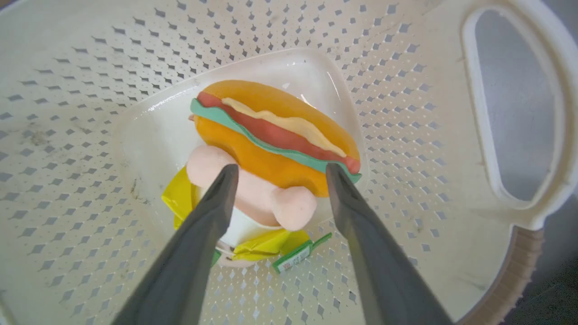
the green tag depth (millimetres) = 203
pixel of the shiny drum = Shiny drum not found.
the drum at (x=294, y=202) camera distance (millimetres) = No drum in this image.
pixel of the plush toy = (x=276, y=136)
